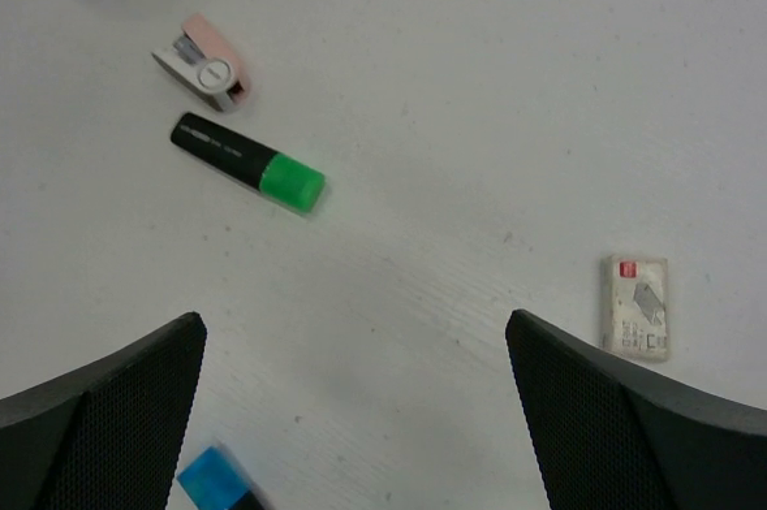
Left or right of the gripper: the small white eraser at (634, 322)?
right

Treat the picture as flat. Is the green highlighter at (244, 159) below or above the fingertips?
above

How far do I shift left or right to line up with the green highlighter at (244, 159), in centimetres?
left 7.0

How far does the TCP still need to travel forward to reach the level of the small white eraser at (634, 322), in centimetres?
6.1

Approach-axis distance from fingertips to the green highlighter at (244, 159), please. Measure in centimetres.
16.0

